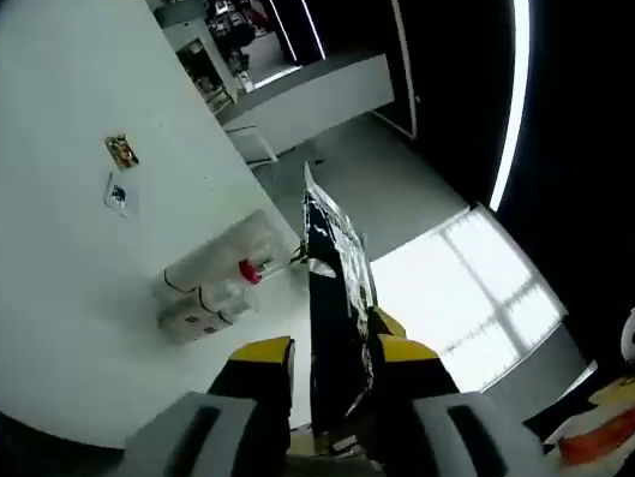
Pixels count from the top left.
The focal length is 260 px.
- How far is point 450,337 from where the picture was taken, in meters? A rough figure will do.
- 2.06 m
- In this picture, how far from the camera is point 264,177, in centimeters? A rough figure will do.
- 384 cm
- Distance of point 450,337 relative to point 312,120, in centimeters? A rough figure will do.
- 290 cm
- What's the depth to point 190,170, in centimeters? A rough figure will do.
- 56 cm
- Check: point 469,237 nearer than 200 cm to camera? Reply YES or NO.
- NO
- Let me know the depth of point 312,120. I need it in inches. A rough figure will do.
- 115 in
